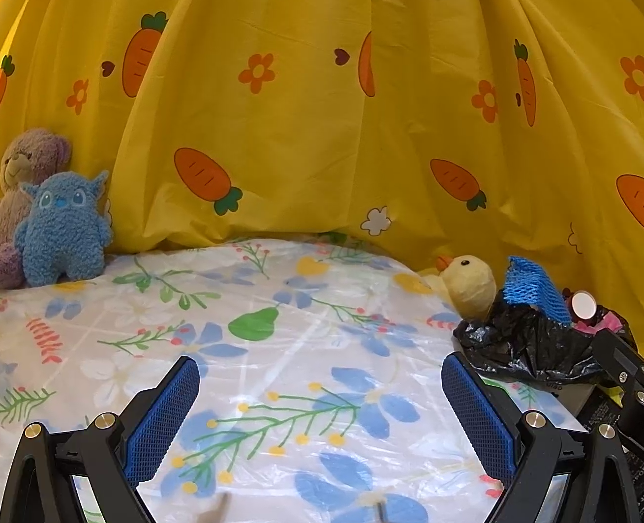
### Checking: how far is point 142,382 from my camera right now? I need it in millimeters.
That's 240 mm.

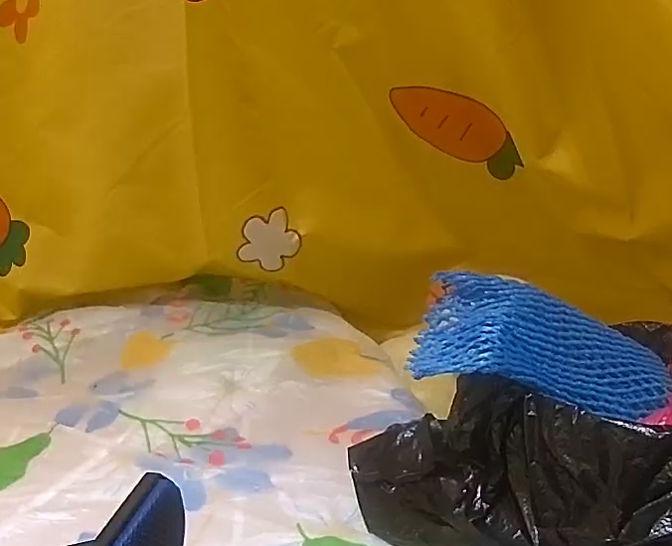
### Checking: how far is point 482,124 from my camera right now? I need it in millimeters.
That's 645 mm.

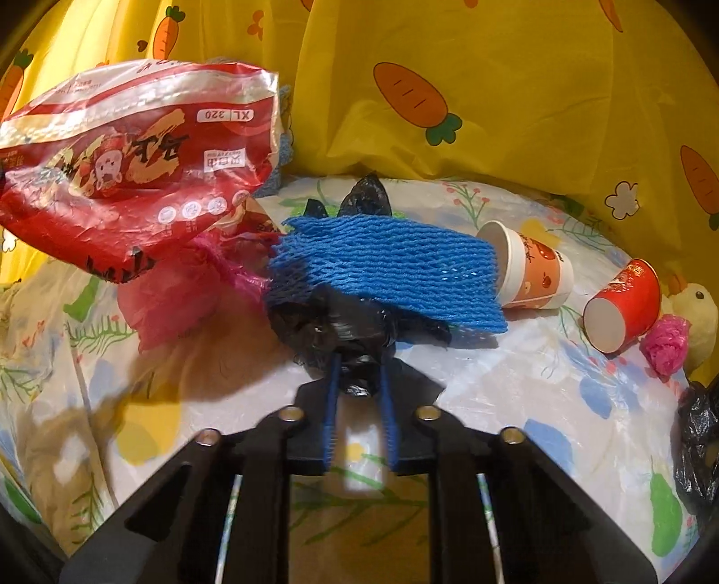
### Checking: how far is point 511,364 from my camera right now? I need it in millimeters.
That's 173 mm.

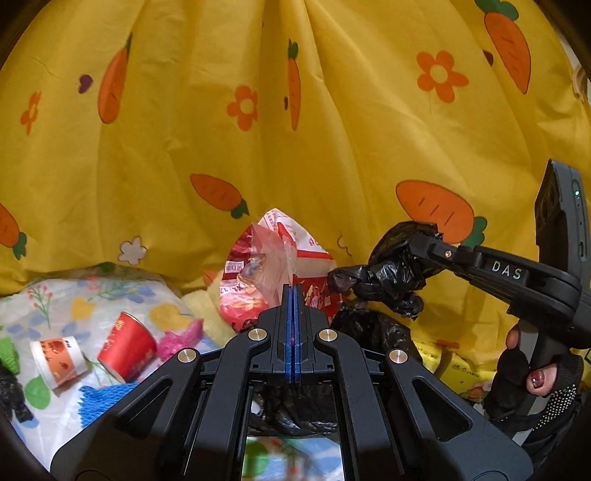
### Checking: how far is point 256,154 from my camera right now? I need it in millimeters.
That's 420 mm.

